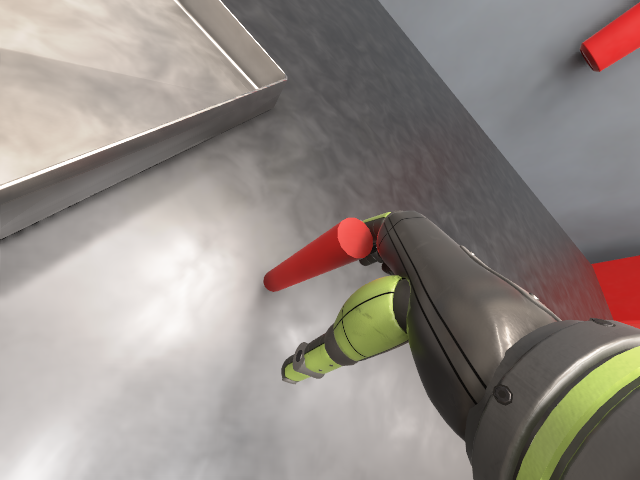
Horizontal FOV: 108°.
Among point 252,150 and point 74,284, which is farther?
point 252,150

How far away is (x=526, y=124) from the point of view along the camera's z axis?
4.371ft

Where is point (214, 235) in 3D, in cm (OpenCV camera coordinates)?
(-12.8, -0.5, 28.0)

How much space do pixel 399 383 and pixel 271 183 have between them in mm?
362

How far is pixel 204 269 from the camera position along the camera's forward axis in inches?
10.29

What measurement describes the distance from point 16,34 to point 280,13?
479 millimetres

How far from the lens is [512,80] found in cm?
121.9

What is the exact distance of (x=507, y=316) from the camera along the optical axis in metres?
0.064

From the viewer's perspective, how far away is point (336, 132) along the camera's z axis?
0.490m

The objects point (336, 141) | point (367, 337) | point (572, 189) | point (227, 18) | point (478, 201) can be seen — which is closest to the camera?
point (367, 337)

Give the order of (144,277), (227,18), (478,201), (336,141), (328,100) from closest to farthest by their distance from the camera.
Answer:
(144,277), (227,18), (336,141), (328,100), (478,201)

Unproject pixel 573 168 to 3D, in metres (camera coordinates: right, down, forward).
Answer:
(1.537, -0.434, 1.406)

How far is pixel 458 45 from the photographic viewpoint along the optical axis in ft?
3.923

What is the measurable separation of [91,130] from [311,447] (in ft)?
1.372

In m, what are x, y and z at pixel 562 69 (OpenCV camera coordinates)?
(1.178, -0.828, 1.126)

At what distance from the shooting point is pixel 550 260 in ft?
3.391

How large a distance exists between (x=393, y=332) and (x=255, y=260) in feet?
0.766

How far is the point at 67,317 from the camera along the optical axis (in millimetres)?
193

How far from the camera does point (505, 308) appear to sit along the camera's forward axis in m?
0.066

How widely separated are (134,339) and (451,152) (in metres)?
0.972

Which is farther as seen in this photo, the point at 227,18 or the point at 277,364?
the point at 227,18

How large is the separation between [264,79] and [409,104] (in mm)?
573
